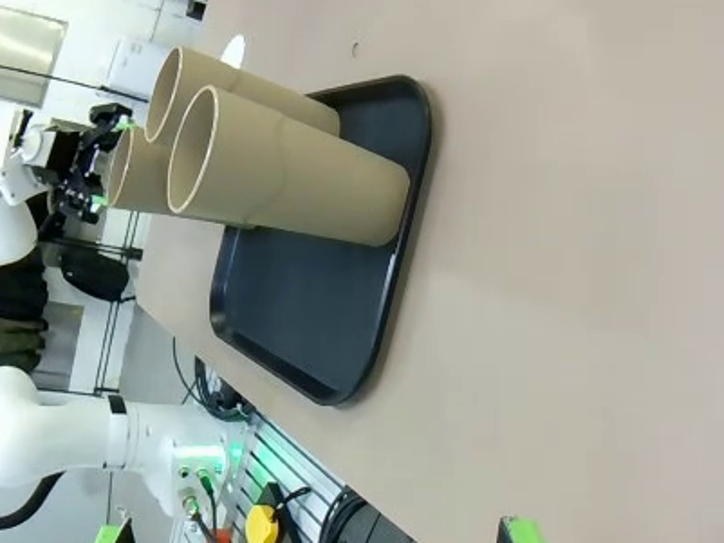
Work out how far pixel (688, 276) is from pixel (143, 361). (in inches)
Looks like 156.6 in.
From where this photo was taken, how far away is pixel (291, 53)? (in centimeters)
It's roughly 72.3 cm from the lens.
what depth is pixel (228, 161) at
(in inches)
It's 15.3 in away.
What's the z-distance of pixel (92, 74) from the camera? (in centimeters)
Its depth is about 394.2 cm.
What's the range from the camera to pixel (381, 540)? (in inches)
24.7 in or so.
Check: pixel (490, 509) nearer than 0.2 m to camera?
nope
